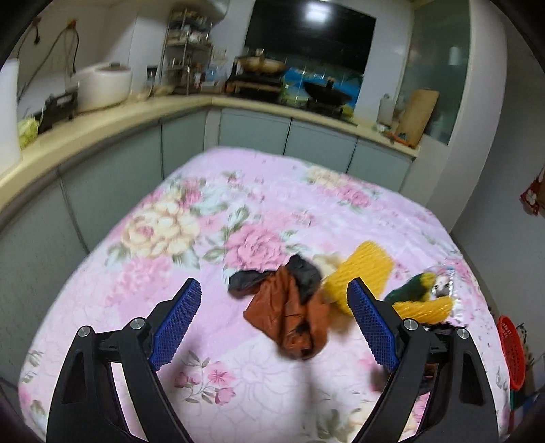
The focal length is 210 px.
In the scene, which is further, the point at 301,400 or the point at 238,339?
the point at 238,339

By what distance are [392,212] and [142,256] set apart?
46.0 centimetres

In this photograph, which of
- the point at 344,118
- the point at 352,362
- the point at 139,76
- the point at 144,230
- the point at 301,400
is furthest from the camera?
the point at 344,118

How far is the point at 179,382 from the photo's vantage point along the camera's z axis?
0.376 feet

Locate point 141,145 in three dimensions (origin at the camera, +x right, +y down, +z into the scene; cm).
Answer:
(-39.6, -24.4, 51.3)

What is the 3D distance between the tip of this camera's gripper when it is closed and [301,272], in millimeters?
36

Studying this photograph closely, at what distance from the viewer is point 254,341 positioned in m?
0.159

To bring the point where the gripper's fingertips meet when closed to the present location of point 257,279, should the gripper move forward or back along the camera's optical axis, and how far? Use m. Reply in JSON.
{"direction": "forward", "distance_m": 0.062}

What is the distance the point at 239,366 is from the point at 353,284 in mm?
112

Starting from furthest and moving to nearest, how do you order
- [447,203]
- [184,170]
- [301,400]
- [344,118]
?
[344,118] → [447,203] → [184,170] → [301,400]

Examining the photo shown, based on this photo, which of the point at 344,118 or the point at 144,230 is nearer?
the point at 144,230

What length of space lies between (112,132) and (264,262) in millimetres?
473

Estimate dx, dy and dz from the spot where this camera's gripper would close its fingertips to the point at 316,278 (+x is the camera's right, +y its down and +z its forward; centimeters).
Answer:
(3.4, 0.5, 2.5)

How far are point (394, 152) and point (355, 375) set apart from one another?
3.804 feet

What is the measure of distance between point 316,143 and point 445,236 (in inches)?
30.92

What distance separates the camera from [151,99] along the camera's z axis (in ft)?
2.341

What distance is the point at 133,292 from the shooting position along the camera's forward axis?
0.541 ft

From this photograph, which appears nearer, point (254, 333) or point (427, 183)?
point (254, 333)

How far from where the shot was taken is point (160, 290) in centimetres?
17.7

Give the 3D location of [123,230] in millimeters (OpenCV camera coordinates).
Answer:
(-189, 6, 218)

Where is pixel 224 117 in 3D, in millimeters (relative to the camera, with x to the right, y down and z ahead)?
(-245, -565, 963)

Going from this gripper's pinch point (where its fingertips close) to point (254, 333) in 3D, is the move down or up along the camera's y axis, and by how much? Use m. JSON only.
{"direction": "down", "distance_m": 0.058}

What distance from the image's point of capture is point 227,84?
4.004ft

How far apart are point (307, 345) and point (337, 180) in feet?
1.298

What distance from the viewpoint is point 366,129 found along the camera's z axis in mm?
1046

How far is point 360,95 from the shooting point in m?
1.250

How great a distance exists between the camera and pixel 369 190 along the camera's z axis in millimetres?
461
